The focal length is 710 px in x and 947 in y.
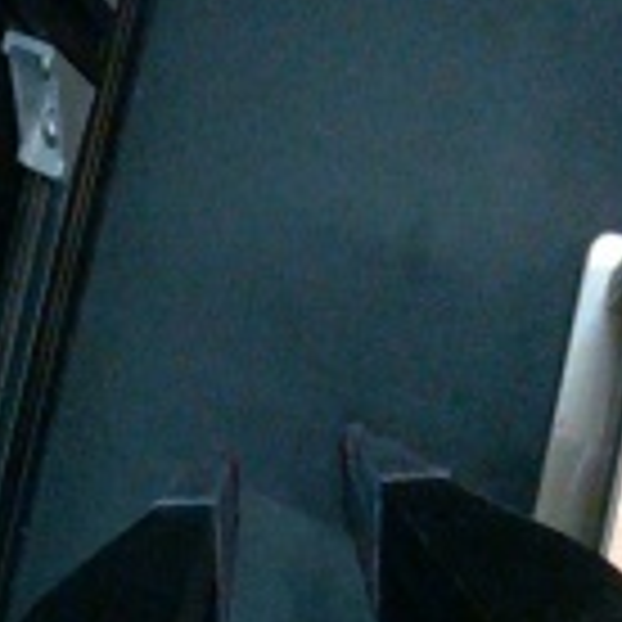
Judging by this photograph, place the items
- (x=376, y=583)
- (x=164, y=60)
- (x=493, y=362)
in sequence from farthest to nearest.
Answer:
(x=164, y=60) → (x=493, y=362) → (x=376, y=583)

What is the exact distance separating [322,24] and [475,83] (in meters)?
0.057

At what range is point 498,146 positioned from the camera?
9.36 inches

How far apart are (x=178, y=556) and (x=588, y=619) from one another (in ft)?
0.171

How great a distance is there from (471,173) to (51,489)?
17.3 centimetres

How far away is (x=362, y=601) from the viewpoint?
0.231 m

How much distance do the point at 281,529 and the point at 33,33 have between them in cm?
14.8

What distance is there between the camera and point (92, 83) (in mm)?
250

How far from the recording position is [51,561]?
254mm

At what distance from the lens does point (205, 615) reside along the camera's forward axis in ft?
0.340

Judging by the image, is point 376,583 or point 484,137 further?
point 484,137

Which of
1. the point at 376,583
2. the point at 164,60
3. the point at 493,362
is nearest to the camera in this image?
the point at 376,583

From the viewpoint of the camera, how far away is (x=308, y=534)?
236mm

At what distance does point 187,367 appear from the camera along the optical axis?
252mm

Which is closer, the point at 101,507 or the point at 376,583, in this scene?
the point at 376,583

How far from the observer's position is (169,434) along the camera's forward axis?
0.822ft

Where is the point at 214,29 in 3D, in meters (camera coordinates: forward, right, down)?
(0.265, -0.036, -0.079)

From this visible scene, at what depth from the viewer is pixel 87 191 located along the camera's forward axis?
256 millimetres

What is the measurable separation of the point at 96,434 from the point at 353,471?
0.151m

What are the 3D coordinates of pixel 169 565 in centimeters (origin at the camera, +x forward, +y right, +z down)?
(9.4, -1.9, 2.6)

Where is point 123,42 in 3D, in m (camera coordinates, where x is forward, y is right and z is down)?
(0.260, -0.069, -0.074)

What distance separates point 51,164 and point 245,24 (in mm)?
80
